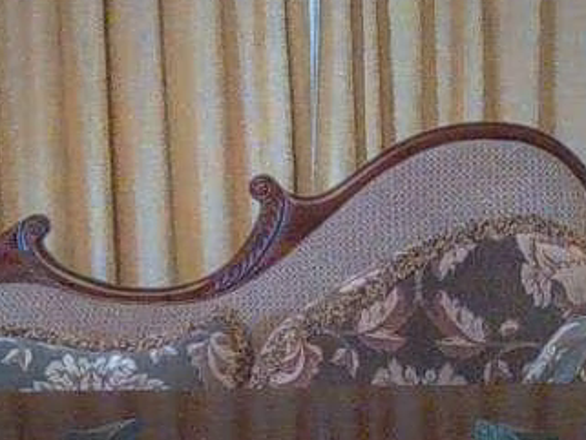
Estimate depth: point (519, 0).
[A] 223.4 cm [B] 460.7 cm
[A] 223.4 cm
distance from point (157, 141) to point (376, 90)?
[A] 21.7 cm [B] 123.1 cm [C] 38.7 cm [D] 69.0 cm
[D] 69.0 cm
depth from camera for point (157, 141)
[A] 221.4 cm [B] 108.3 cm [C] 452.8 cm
[A] 221.4 cm
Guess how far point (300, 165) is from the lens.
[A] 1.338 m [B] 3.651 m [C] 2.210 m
[C] 2.210 m
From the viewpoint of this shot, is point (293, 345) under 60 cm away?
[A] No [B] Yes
[A] No
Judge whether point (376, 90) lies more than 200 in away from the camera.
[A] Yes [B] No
[B] No
